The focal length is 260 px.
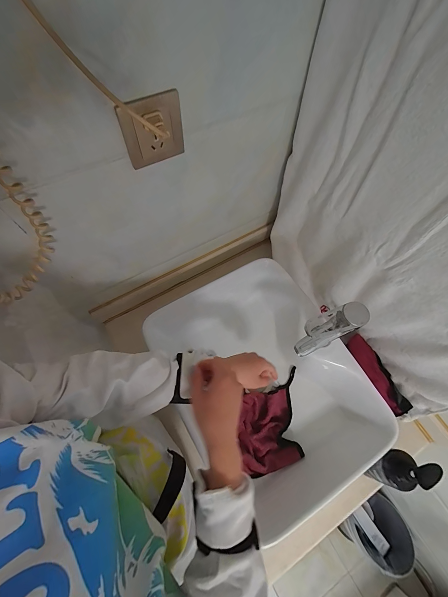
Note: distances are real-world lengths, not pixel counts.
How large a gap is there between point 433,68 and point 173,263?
0.555 metres

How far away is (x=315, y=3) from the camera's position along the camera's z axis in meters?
0.348

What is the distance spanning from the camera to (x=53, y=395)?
29.0 cm

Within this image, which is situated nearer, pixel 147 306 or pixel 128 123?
pixel 128 123

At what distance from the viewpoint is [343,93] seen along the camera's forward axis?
390 mm

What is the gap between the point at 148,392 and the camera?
1.266 ft

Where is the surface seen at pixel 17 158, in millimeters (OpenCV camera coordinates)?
(-245, -166, 307)

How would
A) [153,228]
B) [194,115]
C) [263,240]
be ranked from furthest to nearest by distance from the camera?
1. [263,240]
2. [153,228]
3. [194,115]

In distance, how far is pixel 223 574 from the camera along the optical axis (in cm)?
25.9

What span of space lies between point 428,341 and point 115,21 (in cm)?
62.4

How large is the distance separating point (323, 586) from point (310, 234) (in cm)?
140.2

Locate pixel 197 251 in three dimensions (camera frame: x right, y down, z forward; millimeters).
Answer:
(-70, -125, 685)

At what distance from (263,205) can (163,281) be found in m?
0.335

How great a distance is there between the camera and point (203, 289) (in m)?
0.621

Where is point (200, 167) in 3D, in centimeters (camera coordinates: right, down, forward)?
(-4.3, -23.5, 46.6)

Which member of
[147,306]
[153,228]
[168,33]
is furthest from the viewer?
[147,306]

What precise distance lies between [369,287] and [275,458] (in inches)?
16.53

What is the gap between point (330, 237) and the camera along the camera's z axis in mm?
578

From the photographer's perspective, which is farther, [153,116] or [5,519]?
[153,116]

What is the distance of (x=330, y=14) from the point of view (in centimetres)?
35.2

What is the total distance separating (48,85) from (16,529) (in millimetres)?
395

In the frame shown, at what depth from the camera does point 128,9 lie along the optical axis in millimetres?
228

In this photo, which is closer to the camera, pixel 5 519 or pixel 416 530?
pixel 5 519
